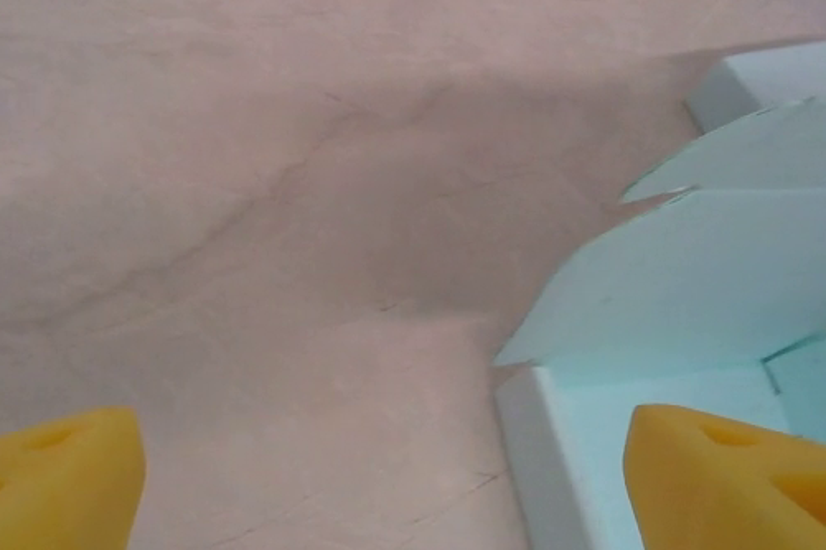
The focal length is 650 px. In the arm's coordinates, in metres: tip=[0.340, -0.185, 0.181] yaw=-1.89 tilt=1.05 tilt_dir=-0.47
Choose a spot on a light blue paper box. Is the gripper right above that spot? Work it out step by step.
Light blue paper box: at (704, 305)
Going straight down, the gripper lands at: (261, 544)
Gap right in the picture ≈ 0.142 m
Gap up in the picture ≈ 0.071 m
Picture right, in the arm's axes = (cos(yaw), sin(yaw)) = (cos(-1.89), sin(-1.89)) = (-0.314, -0.949)
Picture up, in the arm's axes = (-sin(yaw), cos(yaw)) = (0.949, -0.314)
Move = gap right * picture right + gap up * picture up = 0.142 * (-0.314, -0.949) + 0.071 * (0.949, -0.314) = (0.023, -0.157) m
New position = tip + move = (0.340, -0.185) + (0.023, -0.157) = (0.363, -0.342) m
Length of the move = sqrt(0.023^2 + (-0.157)^2) = 0.159 m
Lined up (within 0.02 m)? 0.159 >= 0.02, so no
